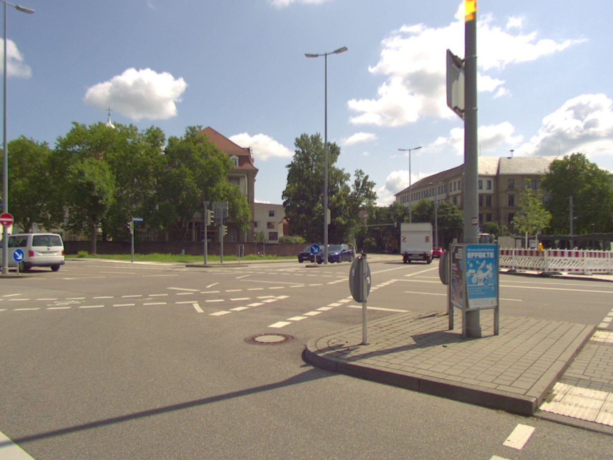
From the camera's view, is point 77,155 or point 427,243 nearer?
point 427,243

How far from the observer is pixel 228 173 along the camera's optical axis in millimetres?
67848

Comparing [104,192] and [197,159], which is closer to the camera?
[104,192]

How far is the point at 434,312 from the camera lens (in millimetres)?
8555

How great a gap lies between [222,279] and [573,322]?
13.0 m

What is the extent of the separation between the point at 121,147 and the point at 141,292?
174 ft

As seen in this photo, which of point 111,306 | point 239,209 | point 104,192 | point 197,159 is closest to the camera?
point 111,306

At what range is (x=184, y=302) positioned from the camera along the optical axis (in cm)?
1121

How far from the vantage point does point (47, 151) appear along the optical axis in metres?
61.8

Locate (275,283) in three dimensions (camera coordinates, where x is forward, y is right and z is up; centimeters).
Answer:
(1619, -114, -190)

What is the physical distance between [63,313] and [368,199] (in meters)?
72.9

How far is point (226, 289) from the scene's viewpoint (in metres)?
14.2

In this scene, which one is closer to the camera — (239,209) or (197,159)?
(197,159)

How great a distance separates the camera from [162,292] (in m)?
13.8

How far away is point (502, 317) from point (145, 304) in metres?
8.42

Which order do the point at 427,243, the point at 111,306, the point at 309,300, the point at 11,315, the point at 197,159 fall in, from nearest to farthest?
the point at 11,315 < the point at 111,306 < the point at 309,300 < the point at 427,243 < the point at 197,159

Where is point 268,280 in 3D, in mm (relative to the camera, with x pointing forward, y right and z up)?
(17566, -1521, -1936)

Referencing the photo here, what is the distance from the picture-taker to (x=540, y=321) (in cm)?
763

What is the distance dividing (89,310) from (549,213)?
34786 millimetres

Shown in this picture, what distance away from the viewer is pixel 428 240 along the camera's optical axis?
32181mm

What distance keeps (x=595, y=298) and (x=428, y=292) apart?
4.07 meters

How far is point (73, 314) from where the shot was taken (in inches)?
374

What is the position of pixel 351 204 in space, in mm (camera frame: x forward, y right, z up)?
(79805, 8099, 4497)
